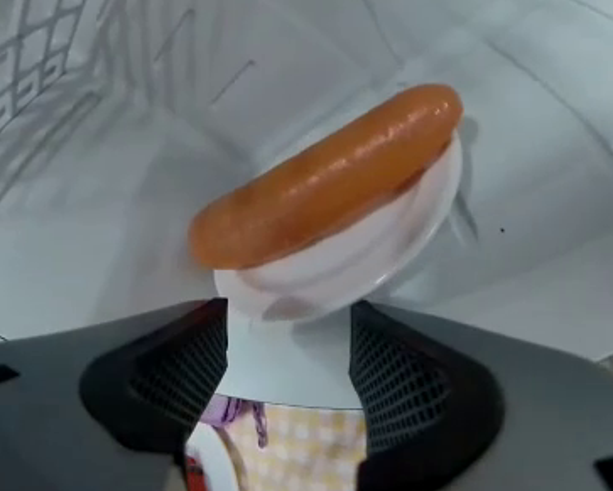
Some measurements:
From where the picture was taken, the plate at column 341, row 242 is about 0.137 m away.
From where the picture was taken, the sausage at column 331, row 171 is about 0.114 m away.
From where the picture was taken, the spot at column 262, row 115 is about 0.189 m away.
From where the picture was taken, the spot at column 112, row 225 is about 0.148 m away.
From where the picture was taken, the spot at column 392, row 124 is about 0.102 m away.
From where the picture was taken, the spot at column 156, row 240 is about 0.170 m away.
